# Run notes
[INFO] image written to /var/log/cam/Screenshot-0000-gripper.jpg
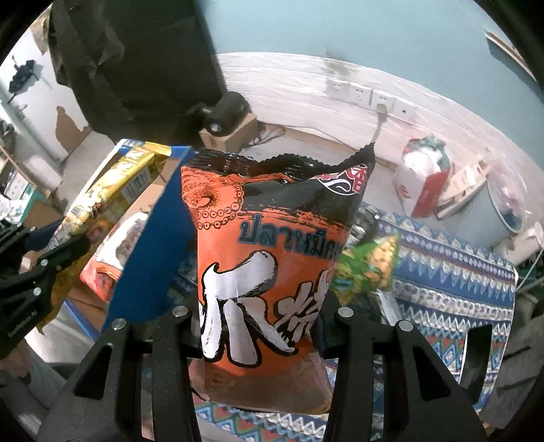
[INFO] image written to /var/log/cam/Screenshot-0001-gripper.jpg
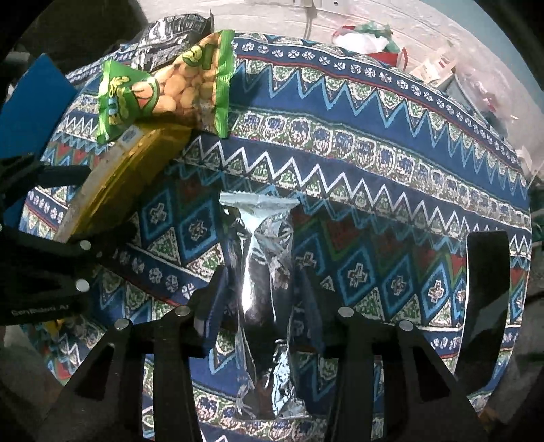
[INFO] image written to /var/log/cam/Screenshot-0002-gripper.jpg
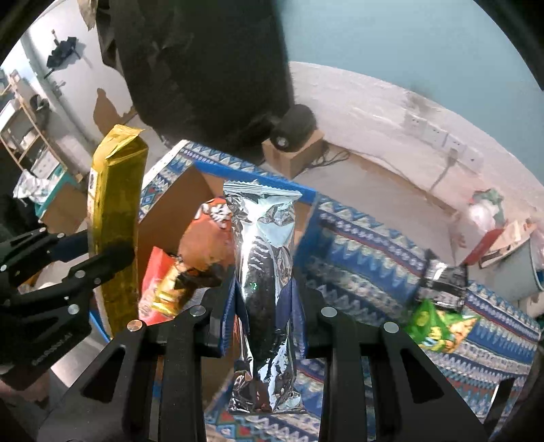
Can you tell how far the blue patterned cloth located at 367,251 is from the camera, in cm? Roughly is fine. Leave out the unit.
29
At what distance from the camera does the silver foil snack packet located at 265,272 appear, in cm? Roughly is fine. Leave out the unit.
10
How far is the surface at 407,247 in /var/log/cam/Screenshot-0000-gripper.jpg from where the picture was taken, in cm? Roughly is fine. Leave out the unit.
27
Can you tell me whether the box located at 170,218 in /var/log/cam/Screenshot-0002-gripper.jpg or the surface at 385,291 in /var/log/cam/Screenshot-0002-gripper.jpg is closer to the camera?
surface at 385,291 in /var/log/cam/Screenshot-0002-gripper.jpg
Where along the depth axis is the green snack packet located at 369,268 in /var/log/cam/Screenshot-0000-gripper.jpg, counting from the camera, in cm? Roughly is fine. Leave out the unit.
22
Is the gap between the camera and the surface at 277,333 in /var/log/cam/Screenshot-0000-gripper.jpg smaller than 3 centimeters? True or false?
False.
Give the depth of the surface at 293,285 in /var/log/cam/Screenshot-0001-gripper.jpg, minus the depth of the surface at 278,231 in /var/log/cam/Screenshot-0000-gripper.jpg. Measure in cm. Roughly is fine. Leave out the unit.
4
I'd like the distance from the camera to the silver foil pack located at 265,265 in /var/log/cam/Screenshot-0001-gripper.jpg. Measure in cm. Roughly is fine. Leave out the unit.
11
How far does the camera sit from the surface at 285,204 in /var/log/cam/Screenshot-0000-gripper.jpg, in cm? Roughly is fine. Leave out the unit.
7
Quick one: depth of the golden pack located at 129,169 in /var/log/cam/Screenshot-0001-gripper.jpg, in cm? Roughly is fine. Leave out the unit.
12
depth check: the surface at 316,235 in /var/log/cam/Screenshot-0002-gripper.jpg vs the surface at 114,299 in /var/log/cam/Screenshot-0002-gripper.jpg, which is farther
surface at 316,235 in /var/log/cam/Screenshot-0002-gripper.jpg
